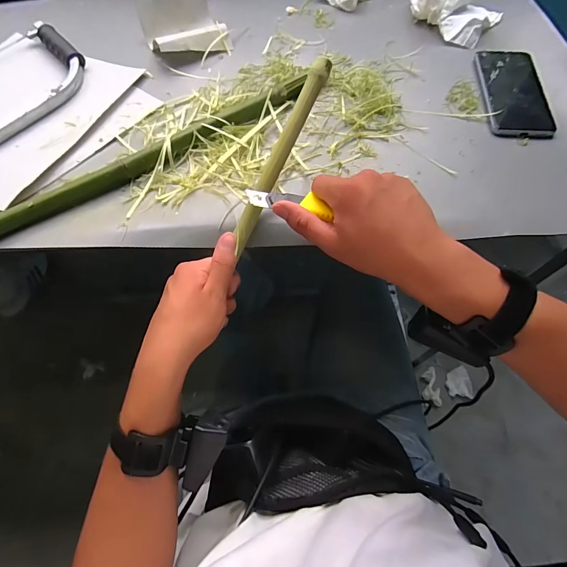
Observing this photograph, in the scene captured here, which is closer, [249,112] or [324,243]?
[324,243]

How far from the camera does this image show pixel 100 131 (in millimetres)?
442

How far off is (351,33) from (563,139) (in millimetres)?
340

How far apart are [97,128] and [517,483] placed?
1316 millimetres

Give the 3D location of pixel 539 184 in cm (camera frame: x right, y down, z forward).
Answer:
(28.9, -11.2, 41.4)

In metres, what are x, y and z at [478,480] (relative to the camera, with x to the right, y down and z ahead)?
(0.560, 0.566, 1.061)

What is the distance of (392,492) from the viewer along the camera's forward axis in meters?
0.38

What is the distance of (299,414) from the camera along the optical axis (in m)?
0.45

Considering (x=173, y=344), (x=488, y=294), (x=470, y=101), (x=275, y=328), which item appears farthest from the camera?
(x=275, y=328)

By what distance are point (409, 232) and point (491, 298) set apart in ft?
0.25

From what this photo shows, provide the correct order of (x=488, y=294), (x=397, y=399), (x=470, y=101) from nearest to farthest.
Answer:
(x=488, y=294) → (x=470, y=101) → (x=397, y=399)

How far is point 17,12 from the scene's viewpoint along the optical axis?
0.57 m

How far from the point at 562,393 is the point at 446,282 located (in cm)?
13.4

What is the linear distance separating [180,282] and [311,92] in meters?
0.22

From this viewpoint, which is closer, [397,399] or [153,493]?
[153,493]

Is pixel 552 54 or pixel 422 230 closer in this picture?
pixel 422 230

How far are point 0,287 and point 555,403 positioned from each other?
1246mm

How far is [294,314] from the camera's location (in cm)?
123.7

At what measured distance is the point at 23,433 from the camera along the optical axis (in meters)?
0.96

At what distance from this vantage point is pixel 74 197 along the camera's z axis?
1.256ft

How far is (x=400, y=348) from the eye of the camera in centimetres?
61.3

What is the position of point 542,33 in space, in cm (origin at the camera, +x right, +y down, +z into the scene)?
(37.7, -36.5, 52.9)

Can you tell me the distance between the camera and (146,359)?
0.31 metres
